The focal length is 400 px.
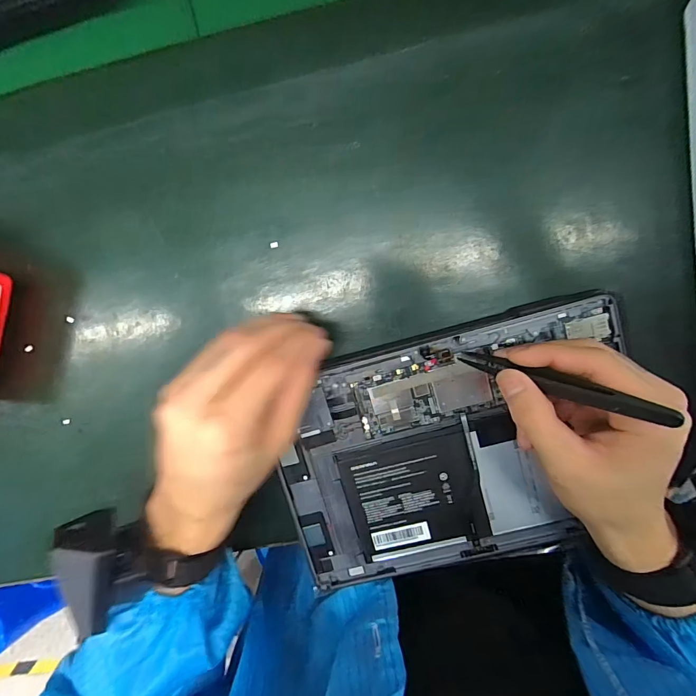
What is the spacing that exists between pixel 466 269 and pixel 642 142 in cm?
15.2

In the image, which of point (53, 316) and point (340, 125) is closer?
point (340, 125)

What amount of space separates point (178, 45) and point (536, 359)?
1.084 ft

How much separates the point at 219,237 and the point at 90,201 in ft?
0.332

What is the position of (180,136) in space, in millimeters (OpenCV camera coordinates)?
(-124, -157, 296)

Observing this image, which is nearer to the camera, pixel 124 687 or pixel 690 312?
pixel 124 687

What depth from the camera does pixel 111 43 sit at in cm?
29.5

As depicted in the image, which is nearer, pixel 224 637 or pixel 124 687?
pixel 124 687

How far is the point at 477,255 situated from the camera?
29.4 cm

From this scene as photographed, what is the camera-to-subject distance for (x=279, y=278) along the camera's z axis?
0.307m

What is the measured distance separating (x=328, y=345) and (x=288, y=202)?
119 millimetres

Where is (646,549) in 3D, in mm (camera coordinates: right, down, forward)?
(172, 116, 230)

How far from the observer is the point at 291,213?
0.298 m

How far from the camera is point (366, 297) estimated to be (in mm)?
306

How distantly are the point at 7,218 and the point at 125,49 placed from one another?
0.157 m

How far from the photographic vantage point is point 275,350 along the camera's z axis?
23.0 cm

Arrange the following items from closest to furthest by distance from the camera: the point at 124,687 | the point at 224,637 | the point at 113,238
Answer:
1. the point at 124,687
2. the point at 224,637
3. the point at 113,238

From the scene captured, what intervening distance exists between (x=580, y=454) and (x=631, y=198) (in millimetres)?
212

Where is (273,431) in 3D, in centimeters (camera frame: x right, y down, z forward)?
(-4.4, 4.9, 23.6)

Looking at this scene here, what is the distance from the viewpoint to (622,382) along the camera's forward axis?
206 mm

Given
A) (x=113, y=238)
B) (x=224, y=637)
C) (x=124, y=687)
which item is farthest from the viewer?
(x=113, y=238)

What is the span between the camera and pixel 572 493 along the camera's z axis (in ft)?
0.714

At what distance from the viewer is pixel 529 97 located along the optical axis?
279mm
